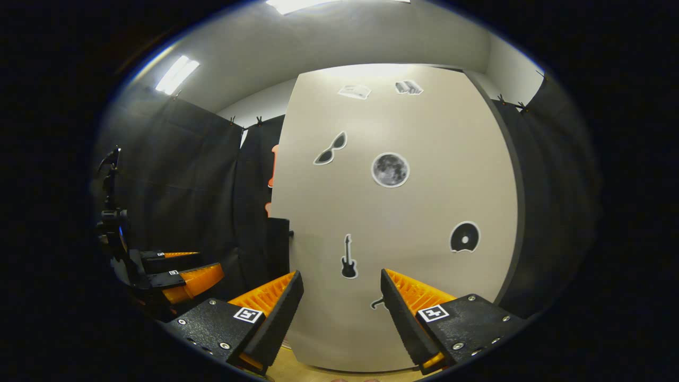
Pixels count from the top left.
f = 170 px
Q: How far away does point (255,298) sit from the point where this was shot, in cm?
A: 8.6 centimetres
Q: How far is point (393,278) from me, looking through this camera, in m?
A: 0.117 metres
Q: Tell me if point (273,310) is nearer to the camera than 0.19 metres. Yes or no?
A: yes
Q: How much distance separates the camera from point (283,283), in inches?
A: 4.6 inches
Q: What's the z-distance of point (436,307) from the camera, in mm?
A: 65 millimetres
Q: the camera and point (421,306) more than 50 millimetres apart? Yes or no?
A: yes
